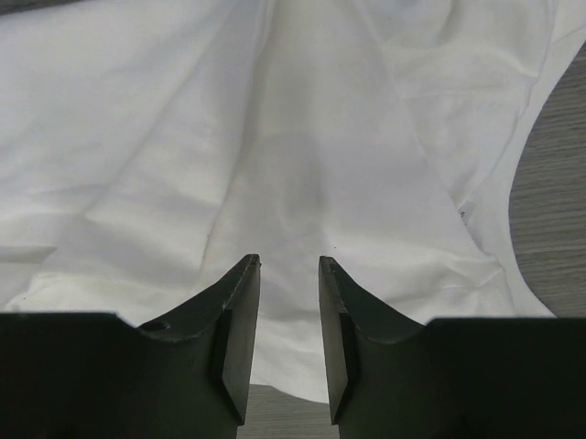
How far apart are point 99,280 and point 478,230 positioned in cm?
20.3

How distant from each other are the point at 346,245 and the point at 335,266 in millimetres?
58

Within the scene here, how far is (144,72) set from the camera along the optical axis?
16.5cm

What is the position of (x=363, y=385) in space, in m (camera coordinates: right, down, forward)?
(0.012, 0.028, 0.061)

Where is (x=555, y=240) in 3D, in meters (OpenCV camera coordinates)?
(0.132, 0.011, 0.180)

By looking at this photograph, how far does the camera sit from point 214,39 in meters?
0.16

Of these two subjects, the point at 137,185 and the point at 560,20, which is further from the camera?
the point at 137,185

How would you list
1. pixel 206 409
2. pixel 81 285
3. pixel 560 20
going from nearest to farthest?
pixel 206 409
pixel 560 20
pixel 81 285

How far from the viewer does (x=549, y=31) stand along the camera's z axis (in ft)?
0.48

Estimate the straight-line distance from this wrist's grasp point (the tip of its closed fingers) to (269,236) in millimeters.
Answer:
39

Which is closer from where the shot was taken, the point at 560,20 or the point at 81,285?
the point at 560,20

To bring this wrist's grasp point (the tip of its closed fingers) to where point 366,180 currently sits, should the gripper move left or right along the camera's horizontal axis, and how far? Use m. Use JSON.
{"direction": "right", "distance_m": 0.038}

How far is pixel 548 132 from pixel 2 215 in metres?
0.29

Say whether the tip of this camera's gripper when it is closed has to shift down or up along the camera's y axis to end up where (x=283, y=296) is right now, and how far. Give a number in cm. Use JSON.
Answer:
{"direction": "down", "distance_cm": 2.3}

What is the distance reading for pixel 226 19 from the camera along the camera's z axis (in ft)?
0.50

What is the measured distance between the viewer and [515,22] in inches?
5.71

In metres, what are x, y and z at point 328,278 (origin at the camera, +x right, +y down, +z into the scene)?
(0.011, 0.019, 0.114)

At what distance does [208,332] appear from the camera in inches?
2.59

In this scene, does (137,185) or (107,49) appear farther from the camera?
(137,185)

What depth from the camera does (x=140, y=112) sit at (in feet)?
0.57

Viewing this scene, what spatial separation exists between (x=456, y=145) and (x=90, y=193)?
187 mm

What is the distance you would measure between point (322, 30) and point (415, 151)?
0.223 ft

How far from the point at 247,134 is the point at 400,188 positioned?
79 mm

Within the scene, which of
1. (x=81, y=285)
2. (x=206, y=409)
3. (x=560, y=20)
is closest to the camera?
(x=206, y=409)

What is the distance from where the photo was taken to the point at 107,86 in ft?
0.56

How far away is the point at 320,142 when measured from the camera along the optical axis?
16.9 cm

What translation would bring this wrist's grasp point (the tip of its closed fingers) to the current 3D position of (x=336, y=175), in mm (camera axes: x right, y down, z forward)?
(23, -39, 23)
